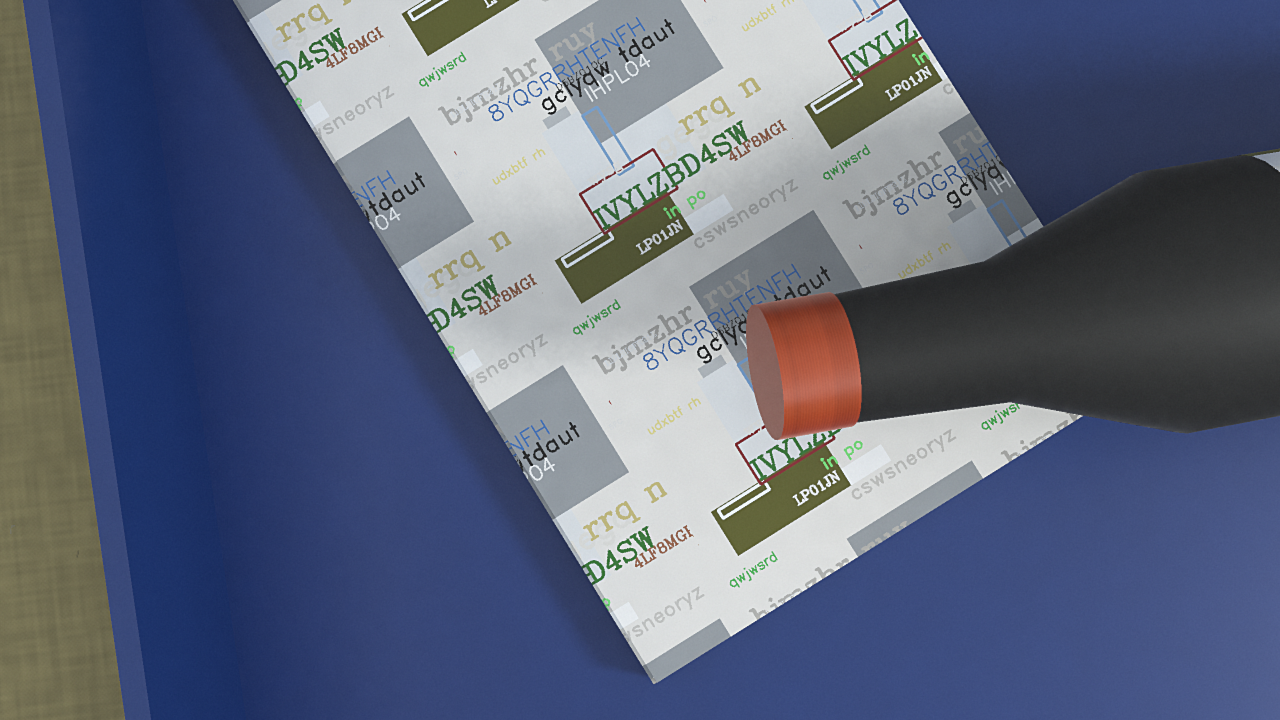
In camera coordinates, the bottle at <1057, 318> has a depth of 33.7cm.
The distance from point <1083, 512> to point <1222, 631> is 4.6cm.
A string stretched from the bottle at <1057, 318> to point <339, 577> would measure 19.0cm.
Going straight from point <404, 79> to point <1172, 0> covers 19.9cm.
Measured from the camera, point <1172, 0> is 41.3cm away.
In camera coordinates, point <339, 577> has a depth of 40.5cm.
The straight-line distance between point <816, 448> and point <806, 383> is 6.5cm.
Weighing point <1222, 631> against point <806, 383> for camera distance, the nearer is point <806, 383>.
